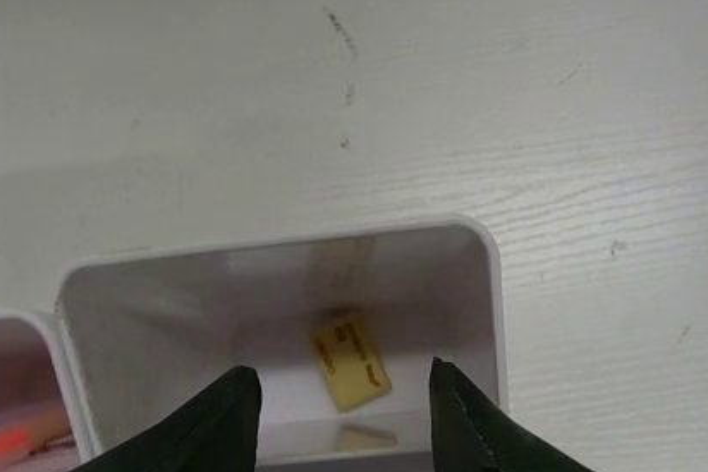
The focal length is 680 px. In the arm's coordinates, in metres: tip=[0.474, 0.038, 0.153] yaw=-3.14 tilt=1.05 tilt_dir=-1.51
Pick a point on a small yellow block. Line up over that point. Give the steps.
Small yellow block: at (351, 364)
Where the gripper would land: (390, 393)
Offset right in the image: about -0.015 m
Offset up in the image: about 0.012 m
Image right, in the arm's axes = (cos(yaw), sin(yaw)) = (cos(-3.14), sin(-3.14)) = (-1.000, -0.002)
Image up, in the arm's axes = (-sin(yaw), cos(yaw)) = (0.002, -1.000)
Move = offset right * image right + offset up * image up = -0.015 * (-1.000, -0.002) + 0.012 * (0.002, -1.000) = (0.015, -0.012) m
New position = tip + move = (0.474, 0.038) + (0.015, -0.012) = (0.489, 0.026) m
Length of the move = sqrt(0.015^2 + (-0.012)^2) = 0.019 m
Lined up already (within 0.02 m)? 0.019 < 0.02, so yes
